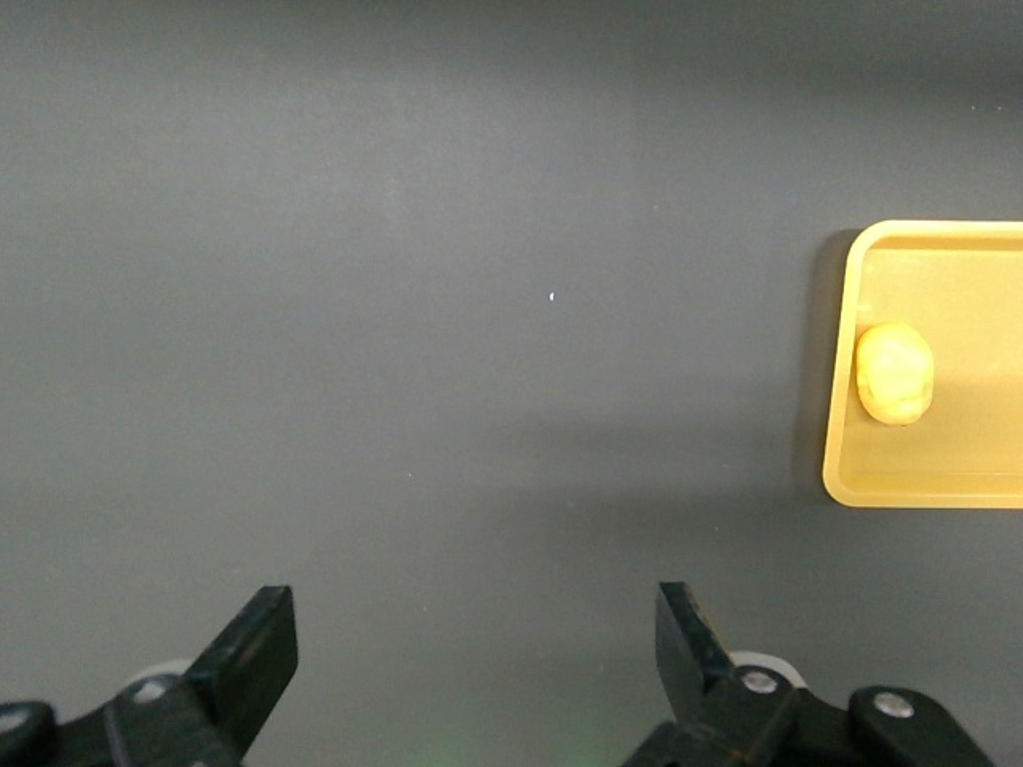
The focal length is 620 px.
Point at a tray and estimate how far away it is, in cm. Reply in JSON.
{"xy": [947, 278], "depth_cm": 56.5}
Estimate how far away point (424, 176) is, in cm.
55.0
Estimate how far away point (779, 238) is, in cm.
56.1
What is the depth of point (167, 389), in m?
0.590
